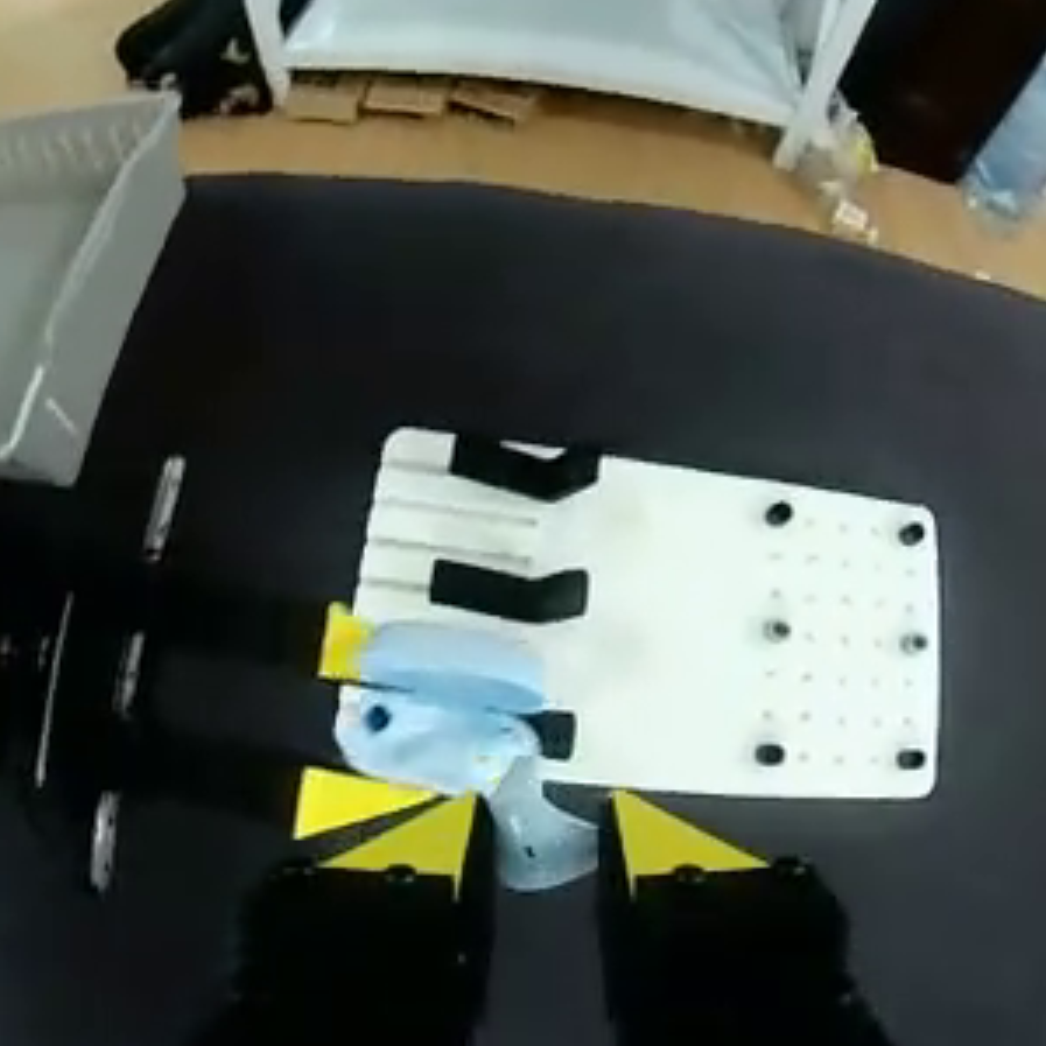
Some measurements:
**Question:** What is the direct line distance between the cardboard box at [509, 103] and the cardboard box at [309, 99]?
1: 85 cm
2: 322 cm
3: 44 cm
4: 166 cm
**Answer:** 3: 44 cm

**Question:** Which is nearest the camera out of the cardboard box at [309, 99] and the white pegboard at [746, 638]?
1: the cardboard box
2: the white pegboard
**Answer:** 2: the white pegboard

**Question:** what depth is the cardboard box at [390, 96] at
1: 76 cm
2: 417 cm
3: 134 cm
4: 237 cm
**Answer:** 3: 134 cm

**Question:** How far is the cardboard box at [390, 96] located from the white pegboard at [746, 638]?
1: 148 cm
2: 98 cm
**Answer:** 1: 148 cm

